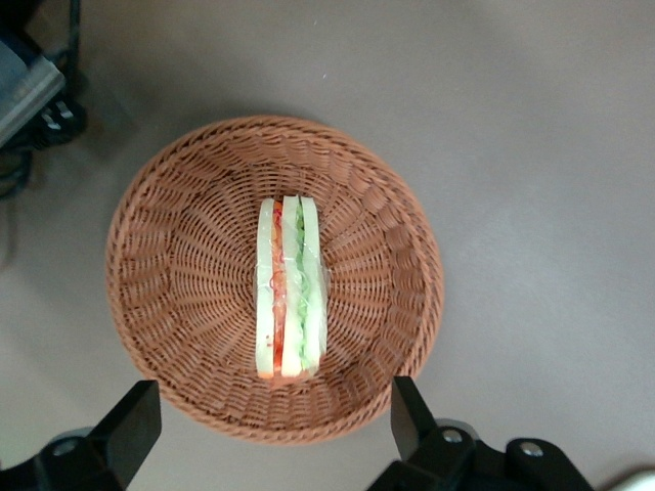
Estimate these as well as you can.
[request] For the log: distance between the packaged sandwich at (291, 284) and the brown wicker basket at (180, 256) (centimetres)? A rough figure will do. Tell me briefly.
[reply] About 14 centimeters.
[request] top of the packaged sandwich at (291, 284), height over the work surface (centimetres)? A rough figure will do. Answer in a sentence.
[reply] Its top is 13 centimeters up.
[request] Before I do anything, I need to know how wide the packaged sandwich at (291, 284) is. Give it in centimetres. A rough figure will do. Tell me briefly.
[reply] Around 5 centimeters across.
